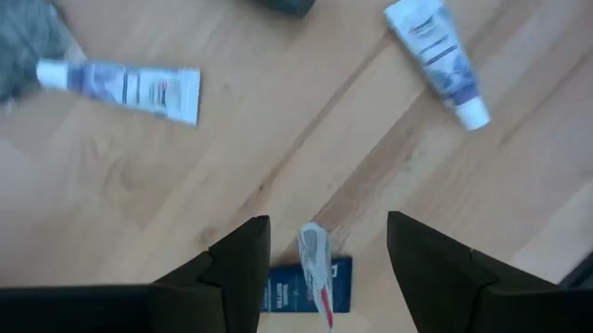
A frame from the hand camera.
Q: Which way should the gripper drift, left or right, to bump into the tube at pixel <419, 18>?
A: right
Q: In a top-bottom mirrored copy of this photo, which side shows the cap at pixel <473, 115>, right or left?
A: right
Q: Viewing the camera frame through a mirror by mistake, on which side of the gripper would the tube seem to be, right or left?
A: left
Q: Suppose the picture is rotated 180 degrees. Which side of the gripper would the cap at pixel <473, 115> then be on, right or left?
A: left
